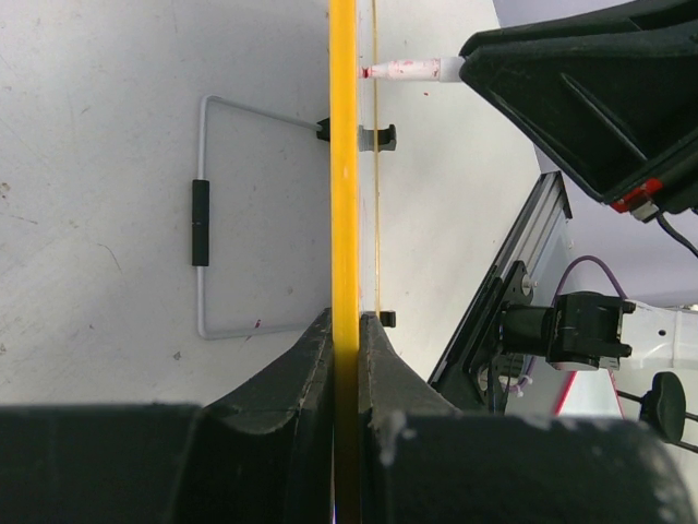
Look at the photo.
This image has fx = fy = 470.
[request] I'm checking: pixel 362,361 further than 20 cm from the camera? (Y/N)
[reply] N.
[request] What distance separates pixel 293,481 from the camera? [cm]
[reply] 6 cm.
[request] What is the distance between the camera and pixel 298,297? [cm]
[reply] 36 cm.
